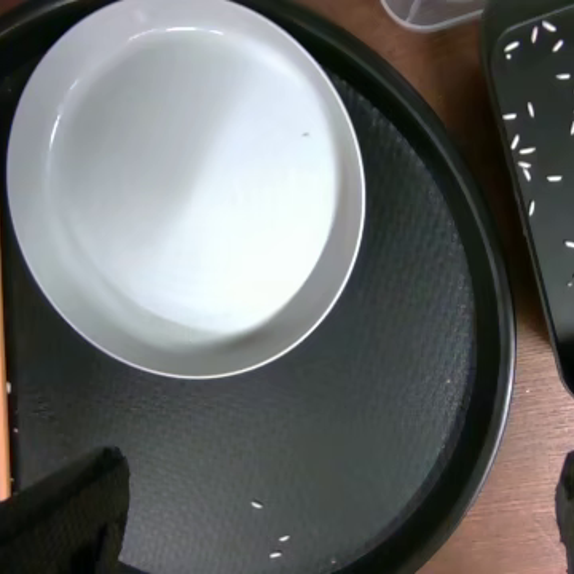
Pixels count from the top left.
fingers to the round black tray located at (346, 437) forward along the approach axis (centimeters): 15
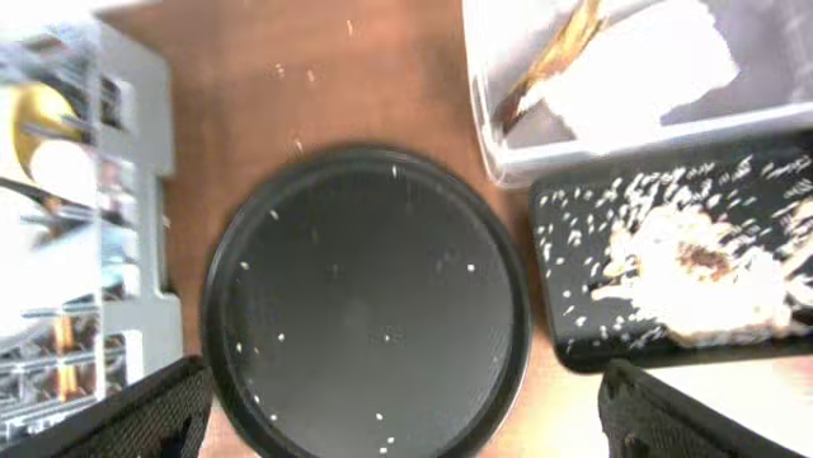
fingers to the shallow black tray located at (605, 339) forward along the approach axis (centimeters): 25
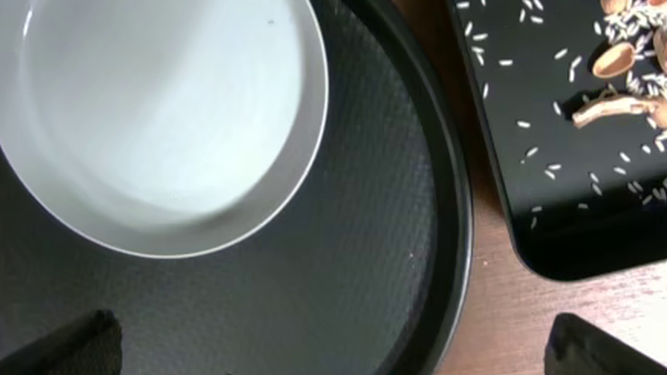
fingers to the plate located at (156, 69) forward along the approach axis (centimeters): 19
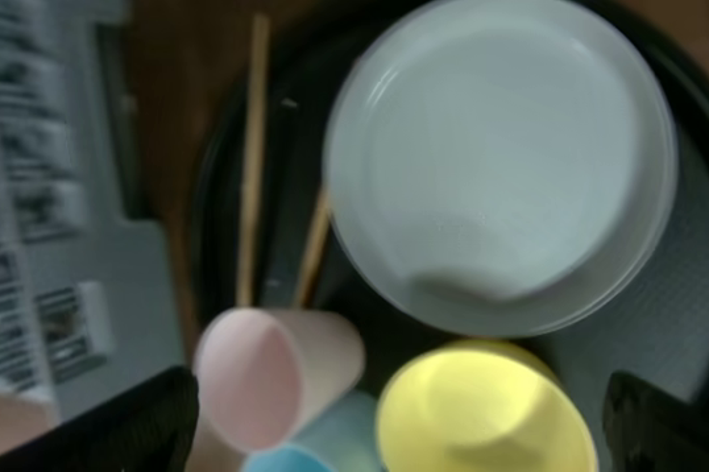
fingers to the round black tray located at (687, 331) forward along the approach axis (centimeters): 12
